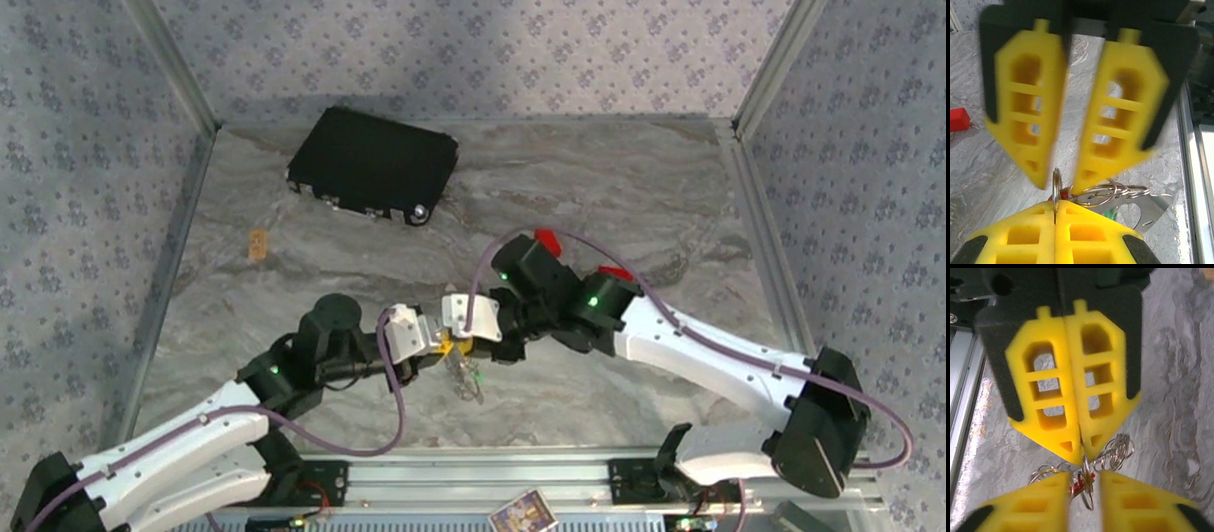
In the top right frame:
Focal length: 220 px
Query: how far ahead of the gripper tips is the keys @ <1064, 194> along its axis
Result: 0.9 centimetres
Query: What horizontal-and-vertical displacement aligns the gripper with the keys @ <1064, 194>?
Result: right by 0.5 centimetres, then up by 0.3 centimetres
